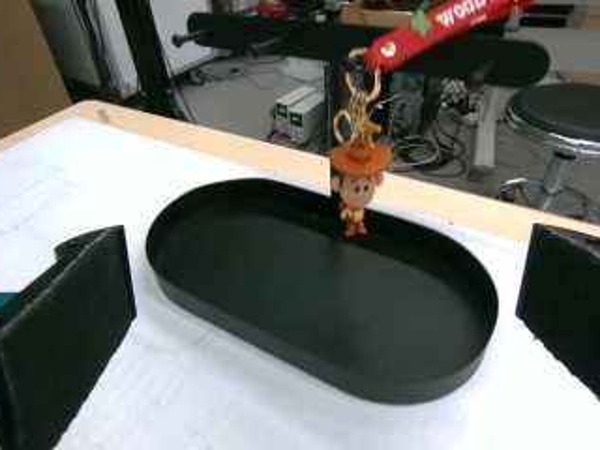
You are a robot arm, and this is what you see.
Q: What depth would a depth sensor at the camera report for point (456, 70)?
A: Somewhere near 23.0 centimetres.
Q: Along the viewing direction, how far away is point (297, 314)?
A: The depth is 32.3 centimetres.
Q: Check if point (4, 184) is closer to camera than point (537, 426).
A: no
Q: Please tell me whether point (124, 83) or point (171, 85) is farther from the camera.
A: Point (124, 83) is more distant.
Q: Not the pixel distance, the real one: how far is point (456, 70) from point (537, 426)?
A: Estimated: 21.7 centimetres.
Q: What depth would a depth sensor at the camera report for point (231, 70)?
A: Somewhere near 254.5 centimetres.
